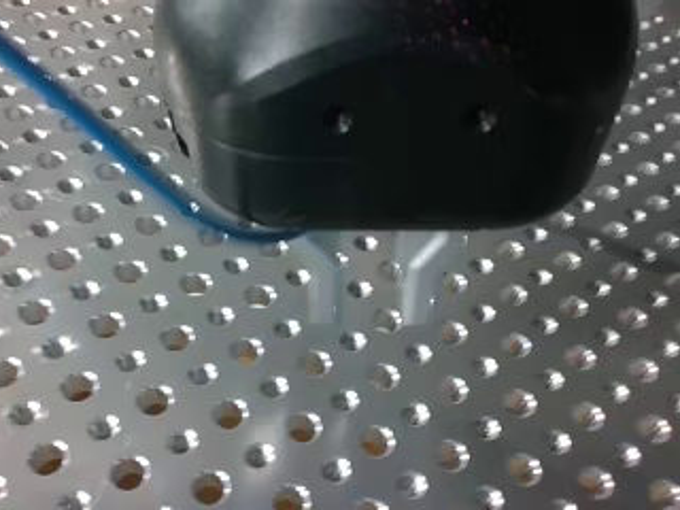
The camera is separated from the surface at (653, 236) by 9.5 inches.
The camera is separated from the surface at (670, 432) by 7.4 inches.
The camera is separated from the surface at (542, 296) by 8.5 inches.
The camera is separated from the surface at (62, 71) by 9.8 inches.
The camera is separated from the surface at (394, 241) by 8.7 inches.
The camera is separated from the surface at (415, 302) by 8.1 inches.
